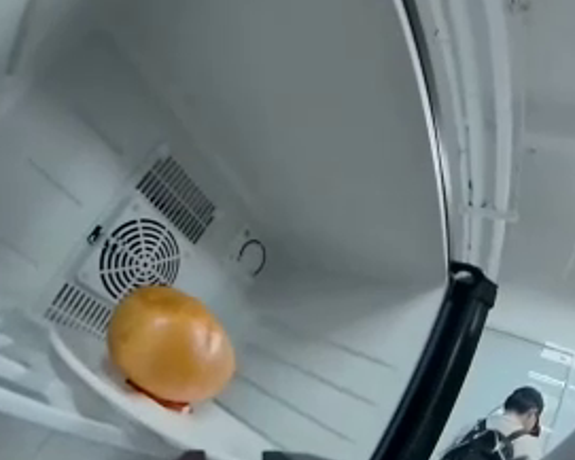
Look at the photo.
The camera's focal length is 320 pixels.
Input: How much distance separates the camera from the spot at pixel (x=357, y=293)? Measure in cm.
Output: 35.7 cm.
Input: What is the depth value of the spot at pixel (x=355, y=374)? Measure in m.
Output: 0.298 m.
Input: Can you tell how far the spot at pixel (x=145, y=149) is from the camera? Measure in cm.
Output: 27.0 cm.
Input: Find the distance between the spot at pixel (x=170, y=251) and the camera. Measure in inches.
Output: 11.7 in.
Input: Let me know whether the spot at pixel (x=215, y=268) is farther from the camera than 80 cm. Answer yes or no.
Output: No.
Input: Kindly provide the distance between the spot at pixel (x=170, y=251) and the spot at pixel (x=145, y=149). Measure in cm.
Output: 9.8 cm.
